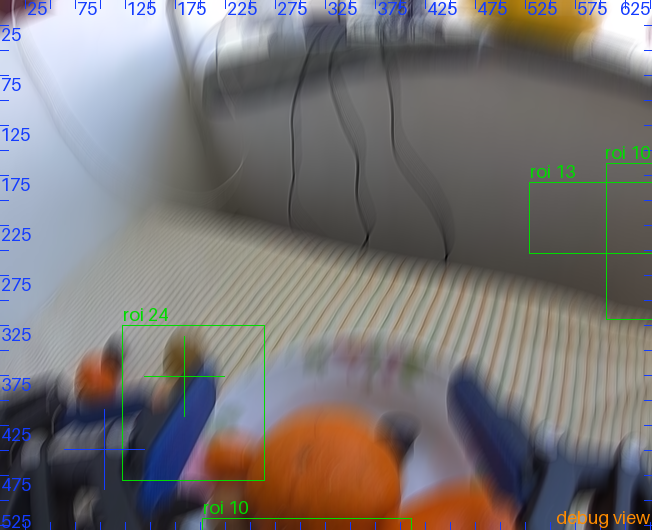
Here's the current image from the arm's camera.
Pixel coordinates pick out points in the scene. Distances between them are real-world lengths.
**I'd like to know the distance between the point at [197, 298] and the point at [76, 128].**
approx. 0.321m

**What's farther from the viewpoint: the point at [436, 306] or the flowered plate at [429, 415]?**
the point at [436, 306]

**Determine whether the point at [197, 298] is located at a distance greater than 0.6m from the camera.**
no

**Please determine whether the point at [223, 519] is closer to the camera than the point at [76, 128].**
yes

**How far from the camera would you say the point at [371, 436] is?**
approx. 0.130m

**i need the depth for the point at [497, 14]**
approx. 0.235m

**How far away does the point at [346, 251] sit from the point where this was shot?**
approx. 0.516m

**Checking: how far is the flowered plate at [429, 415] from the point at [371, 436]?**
approx. 0.055m

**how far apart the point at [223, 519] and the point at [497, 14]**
approx. 0.455m

